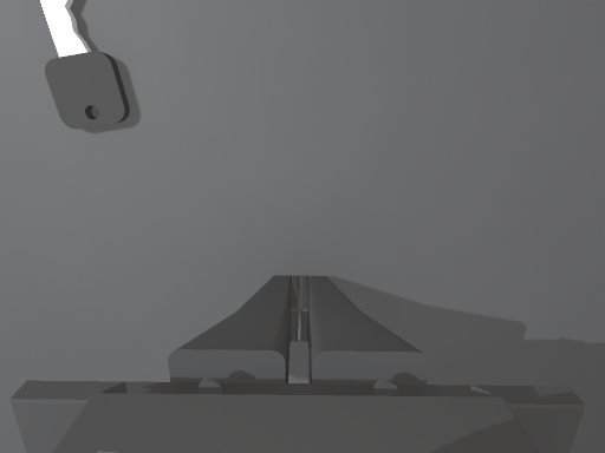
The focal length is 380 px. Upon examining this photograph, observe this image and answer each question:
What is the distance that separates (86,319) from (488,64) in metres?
0.158

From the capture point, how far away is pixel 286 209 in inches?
4.91

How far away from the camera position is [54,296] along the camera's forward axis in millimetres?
136

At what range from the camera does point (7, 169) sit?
0.121 m

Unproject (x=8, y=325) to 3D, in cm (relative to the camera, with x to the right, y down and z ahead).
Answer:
(-10.8, 3.6, 14.0)

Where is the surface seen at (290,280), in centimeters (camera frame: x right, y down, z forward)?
(-0.4, 1.8, 12.5)

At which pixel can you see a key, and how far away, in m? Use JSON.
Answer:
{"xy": [82, 74], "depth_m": 0.108}

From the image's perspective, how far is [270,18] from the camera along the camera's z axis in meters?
0.106

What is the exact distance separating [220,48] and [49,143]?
6.1 cm

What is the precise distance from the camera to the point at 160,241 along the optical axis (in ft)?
0.422

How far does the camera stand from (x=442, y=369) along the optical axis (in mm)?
145

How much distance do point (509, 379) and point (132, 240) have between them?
0.149 meters

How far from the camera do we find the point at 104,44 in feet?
0.357

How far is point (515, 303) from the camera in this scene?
0.445 ft
